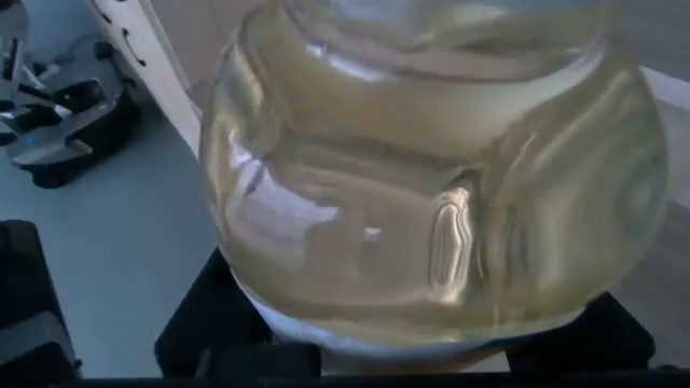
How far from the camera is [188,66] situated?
27.34 inches

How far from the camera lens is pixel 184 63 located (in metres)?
0.69

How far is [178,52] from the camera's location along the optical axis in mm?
670
